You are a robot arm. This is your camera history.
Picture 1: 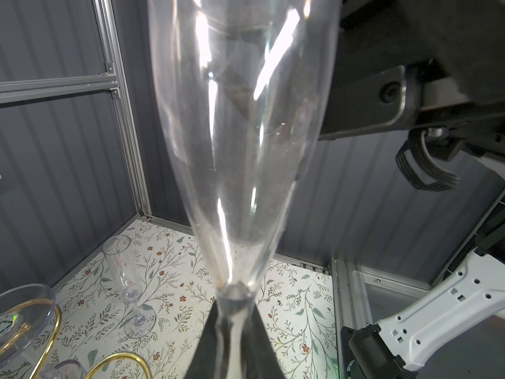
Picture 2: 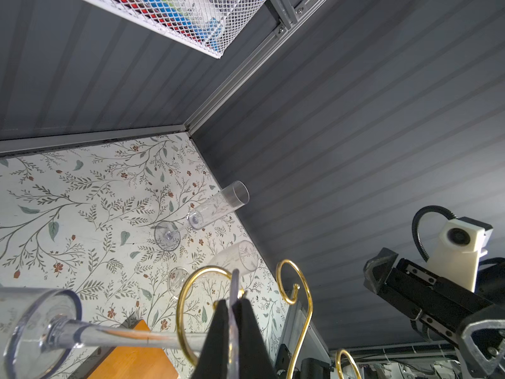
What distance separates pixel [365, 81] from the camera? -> 59.5 cm
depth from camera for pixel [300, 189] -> 74.0 cm
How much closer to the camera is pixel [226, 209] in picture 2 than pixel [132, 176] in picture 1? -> 35.5 cm
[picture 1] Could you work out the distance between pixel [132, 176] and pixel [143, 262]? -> 30.9 cm
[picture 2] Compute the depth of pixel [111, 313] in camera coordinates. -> 34.9 cm
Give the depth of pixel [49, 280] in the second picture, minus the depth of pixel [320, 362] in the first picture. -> -17.0 cm
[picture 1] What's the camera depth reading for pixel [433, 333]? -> 34.2 cm
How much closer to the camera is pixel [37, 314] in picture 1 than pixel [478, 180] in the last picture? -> 41.3 cm
